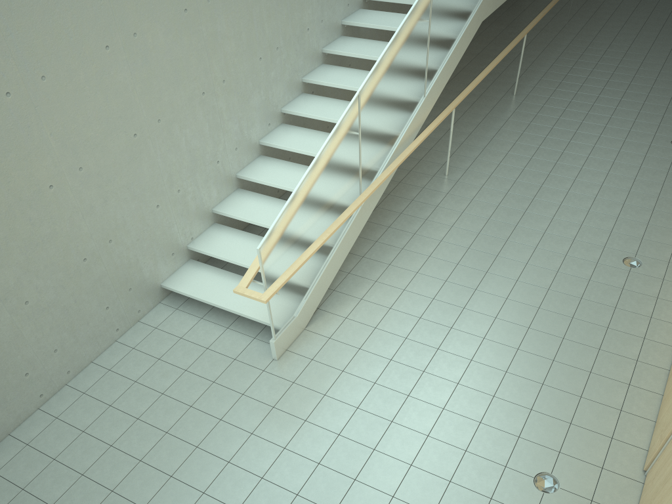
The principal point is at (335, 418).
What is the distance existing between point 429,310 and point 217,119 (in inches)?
112

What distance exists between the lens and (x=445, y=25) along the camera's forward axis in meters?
5.77

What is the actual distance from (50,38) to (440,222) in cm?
412

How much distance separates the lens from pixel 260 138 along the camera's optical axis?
624 cm

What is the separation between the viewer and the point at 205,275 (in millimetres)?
5736

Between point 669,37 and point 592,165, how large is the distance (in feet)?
16.6

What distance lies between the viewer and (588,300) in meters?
5.46

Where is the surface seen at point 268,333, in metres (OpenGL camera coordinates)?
(-0.65, 0.82, -5.38)

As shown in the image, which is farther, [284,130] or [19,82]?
[284,130]

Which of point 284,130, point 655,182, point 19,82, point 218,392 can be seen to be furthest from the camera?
point 655,182

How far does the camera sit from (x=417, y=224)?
644 centimetres

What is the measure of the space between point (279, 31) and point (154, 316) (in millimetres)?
3298

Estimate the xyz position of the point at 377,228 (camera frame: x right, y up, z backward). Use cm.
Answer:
(47, 219, -643)

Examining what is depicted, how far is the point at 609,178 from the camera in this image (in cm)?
689

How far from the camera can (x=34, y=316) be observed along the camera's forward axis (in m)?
4.54

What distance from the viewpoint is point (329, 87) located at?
707 centimetres

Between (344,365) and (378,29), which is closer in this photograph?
(344,365)

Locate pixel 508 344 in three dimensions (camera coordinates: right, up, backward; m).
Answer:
(1.59, 0.68, -5.13)

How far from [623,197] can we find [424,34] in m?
3.01

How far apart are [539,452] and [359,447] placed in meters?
1.40

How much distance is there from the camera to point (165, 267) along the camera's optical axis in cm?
565

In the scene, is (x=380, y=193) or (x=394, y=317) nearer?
(x=394, y=317)

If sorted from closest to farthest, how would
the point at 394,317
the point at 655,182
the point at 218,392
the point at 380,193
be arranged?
the point at 218,392
the point at 394,317
the point at 380,193
the point at 655,182
